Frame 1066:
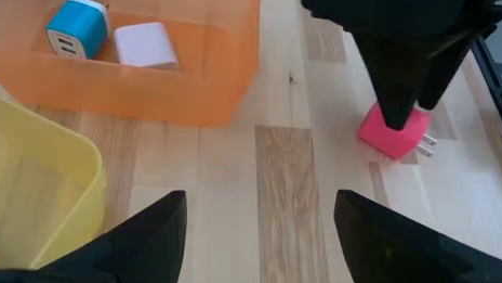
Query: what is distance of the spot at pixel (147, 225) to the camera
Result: 8 cm.
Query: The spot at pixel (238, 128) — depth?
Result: 27 cm.
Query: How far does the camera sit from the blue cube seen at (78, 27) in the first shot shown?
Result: 25 cm.
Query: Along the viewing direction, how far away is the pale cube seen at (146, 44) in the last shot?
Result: 26 cm.
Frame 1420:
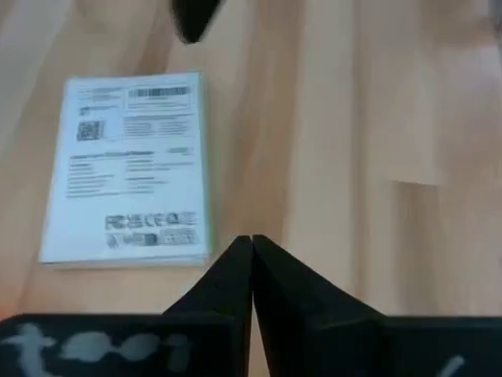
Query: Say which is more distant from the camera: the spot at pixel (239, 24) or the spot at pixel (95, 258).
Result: The spot at pixel (239, 24).
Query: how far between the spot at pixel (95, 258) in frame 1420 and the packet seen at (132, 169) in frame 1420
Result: 5 cm.
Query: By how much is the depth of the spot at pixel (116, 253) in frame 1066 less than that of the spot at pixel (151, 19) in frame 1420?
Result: 18 cm.
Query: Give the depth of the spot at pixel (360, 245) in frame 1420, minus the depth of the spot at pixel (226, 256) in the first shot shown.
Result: -4 cm.
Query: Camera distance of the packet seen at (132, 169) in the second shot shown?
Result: 18 cm.
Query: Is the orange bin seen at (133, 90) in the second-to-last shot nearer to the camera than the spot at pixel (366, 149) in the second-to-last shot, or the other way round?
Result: The orange bin seen at (133, 90) in the second-to-last shot.
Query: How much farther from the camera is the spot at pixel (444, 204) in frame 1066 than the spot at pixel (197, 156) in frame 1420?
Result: 9 cm.
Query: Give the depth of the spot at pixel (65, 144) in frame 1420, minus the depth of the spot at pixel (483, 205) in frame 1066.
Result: -9 cm.
